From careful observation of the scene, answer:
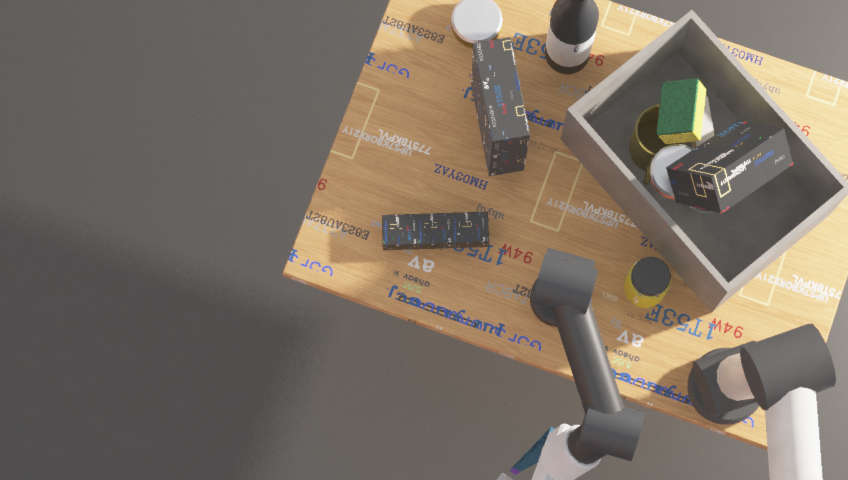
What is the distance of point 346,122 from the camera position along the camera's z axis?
3053 mm

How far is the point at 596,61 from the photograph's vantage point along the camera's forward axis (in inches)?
121.00

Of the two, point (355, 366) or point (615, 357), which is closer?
point (615, 357)

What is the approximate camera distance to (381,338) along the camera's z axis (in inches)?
146.71

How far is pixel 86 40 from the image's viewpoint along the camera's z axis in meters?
3.876

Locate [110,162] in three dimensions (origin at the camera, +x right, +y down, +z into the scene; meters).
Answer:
(-0.653, -0.161, 3.815)

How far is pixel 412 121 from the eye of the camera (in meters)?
3.052

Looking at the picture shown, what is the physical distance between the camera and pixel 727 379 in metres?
2.725

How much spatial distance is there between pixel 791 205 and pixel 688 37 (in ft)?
1.066

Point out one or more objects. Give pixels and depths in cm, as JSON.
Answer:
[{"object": "box", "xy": [499, 106], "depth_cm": 283.9}, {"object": "can", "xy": [476, 21], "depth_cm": 305.4}]

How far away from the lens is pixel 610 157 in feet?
9.381

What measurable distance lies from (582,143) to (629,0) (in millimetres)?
1025

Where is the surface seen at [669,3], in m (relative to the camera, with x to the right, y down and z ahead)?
(0.521, -0.502, 3.884)

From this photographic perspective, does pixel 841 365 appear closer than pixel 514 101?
No

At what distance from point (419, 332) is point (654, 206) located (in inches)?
38.98

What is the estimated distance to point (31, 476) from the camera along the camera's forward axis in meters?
3.669

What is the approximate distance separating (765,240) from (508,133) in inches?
19.27

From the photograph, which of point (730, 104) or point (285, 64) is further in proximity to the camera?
point (285, 64)
